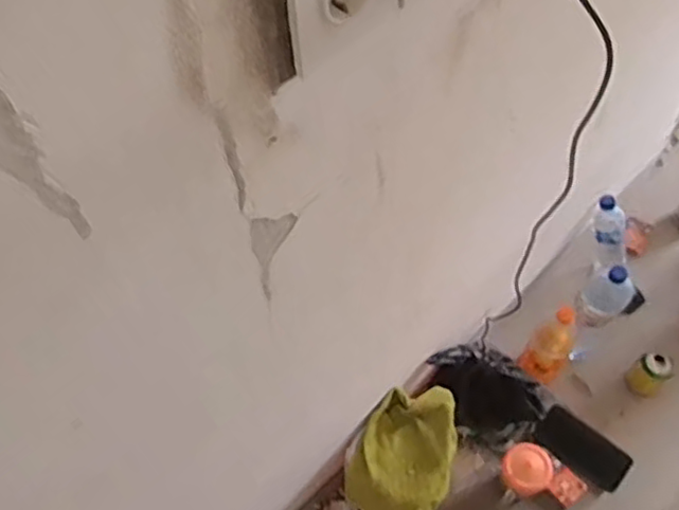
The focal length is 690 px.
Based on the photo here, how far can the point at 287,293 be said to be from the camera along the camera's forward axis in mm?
613

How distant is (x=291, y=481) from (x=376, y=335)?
239mm

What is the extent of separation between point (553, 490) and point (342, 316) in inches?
26.10

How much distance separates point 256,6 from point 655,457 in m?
1.225

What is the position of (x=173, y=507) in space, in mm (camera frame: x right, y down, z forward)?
(-170, 259, 694)

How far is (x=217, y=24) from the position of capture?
1.155 ft

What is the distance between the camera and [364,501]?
3.515 ft

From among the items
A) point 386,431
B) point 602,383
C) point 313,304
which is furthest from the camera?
point 602,383

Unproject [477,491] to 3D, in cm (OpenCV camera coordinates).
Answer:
(23.6, 40.6, 117.4)

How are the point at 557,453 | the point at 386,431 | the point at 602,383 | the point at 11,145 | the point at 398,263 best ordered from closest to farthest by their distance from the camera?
1. the point at 11,145
2. the point at 398,263
3. the point at 386,431
4. the point at 557,453
5. the point at 602,383

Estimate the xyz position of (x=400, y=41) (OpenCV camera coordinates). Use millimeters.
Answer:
(44, -152, 492)

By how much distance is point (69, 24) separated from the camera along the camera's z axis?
293 mm

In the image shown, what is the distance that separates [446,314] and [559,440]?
42.4cm

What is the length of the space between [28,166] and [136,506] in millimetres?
450

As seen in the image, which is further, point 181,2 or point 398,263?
point 398,263

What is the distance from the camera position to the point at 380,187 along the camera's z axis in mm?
622

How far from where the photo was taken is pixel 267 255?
546 mm

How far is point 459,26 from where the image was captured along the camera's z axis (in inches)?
20.72

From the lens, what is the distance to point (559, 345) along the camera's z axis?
1.316m

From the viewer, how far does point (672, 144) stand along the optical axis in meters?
1.571

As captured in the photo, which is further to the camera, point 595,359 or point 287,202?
point 595,359

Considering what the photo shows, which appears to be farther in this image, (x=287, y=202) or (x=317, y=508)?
(x=317, y=508)
